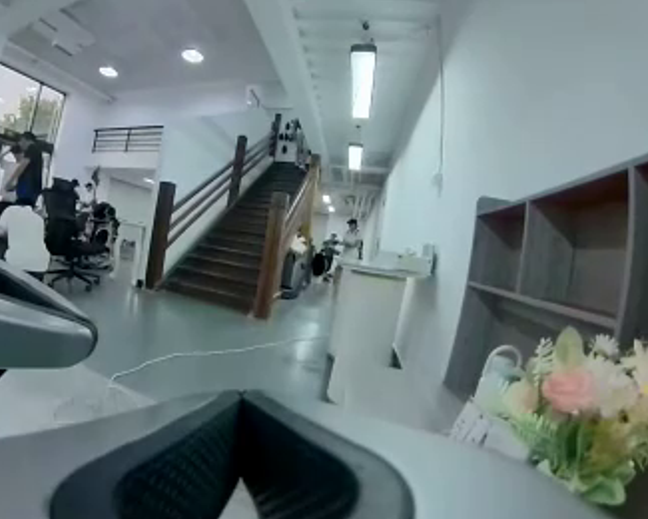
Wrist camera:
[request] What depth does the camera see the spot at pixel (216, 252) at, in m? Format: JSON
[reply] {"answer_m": 3.52}
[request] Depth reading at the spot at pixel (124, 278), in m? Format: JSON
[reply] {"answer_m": 3.19}
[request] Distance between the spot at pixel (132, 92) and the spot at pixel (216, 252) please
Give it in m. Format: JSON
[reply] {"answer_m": 2.94}
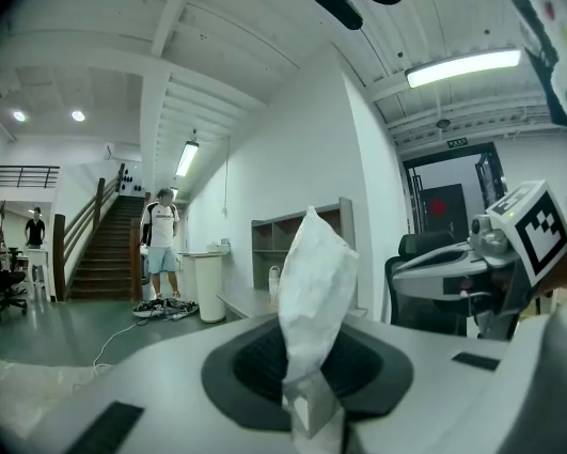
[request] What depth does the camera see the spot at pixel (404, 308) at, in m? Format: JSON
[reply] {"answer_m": 0.73}
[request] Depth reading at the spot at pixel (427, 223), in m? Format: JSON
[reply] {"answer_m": 2.61}
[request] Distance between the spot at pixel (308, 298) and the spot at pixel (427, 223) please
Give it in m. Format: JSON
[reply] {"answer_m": 3.92}
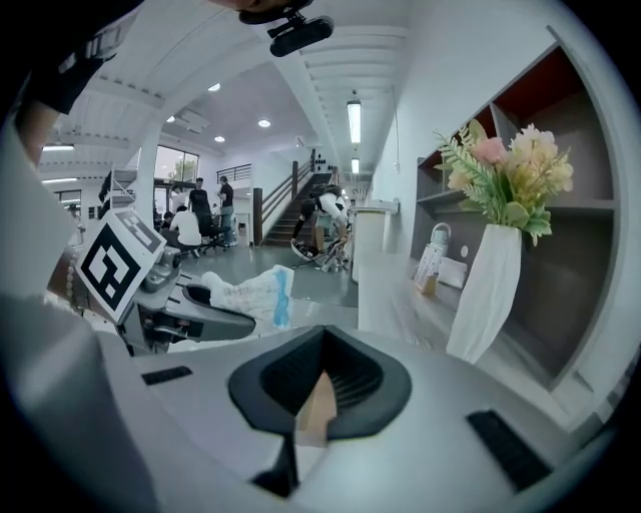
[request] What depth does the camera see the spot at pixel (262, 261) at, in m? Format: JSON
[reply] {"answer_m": 2.18}
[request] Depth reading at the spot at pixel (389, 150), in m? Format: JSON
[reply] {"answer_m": 2.04}
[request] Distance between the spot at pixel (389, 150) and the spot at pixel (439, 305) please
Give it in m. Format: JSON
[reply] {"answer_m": 2.53}
